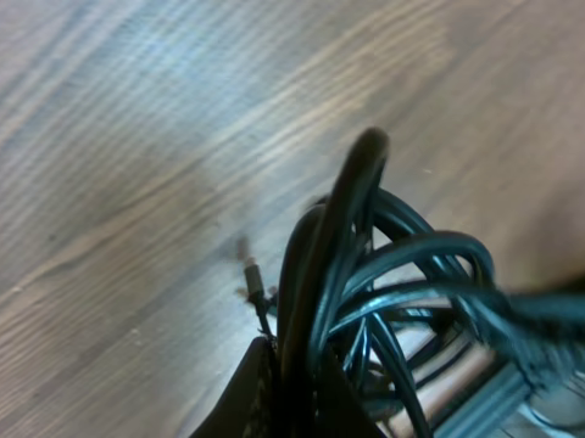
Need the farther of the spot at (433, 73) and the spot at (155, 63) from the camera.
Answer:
The spot at (433, 73).
